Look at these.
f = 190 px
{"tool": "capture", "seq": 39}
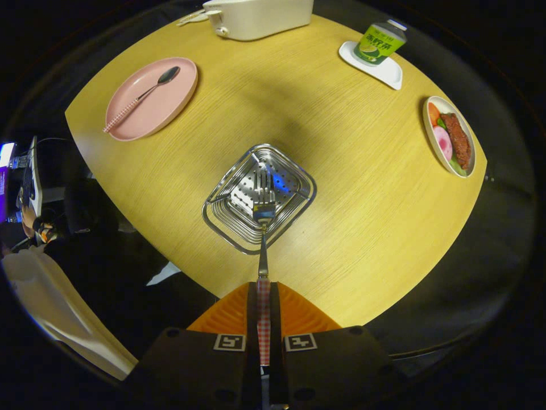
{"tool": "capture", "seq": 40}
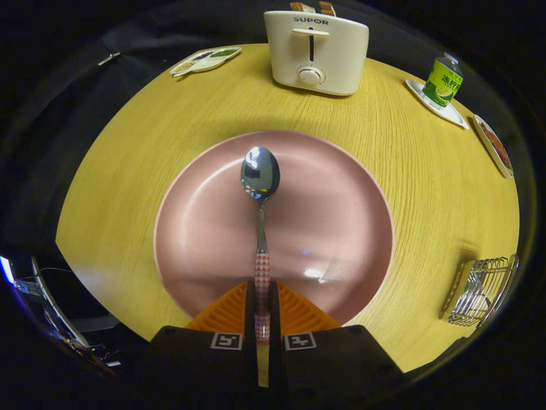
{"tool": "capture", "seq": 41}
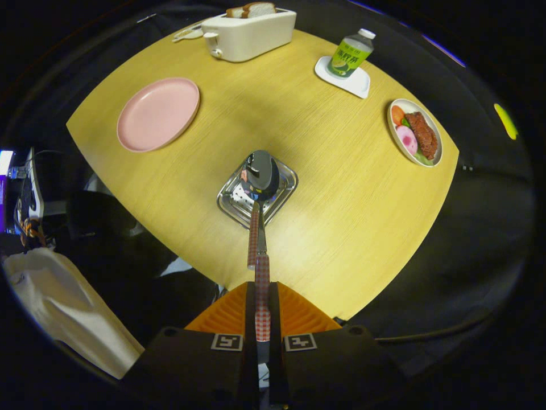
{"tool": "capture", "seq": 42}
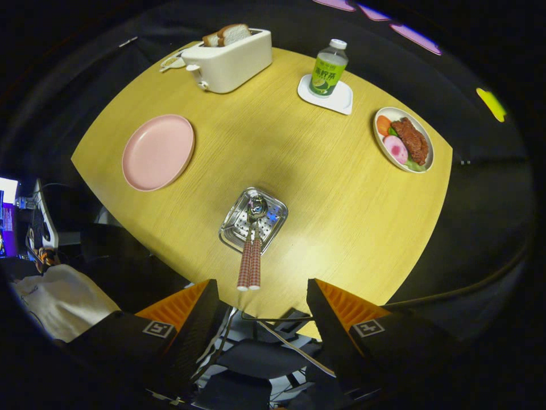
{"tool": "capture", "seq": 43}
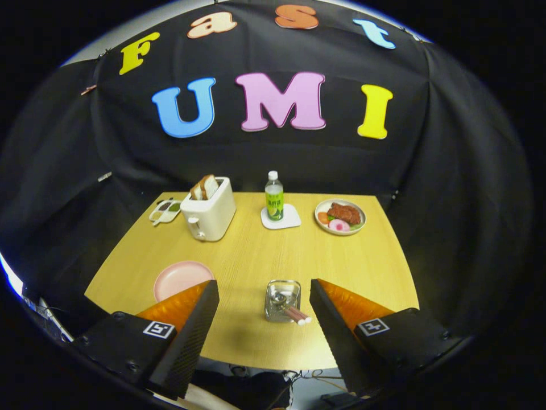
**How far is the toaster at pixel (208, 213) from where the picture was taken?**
~56.0 cm

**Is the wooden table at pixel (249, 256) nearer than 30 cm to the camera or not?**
Nope

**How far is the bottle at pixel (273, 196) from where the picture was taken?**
~62.8 cm

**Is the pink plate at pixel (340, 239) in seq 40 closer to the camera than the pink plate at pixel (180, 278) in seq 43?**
Yep

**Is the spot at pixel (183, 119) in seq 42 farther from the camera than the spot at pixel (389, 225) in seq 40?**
Yep

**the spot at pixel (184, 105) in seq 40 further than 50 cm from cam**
Nope

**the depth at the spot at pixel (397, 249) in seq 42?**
~35.4 cm

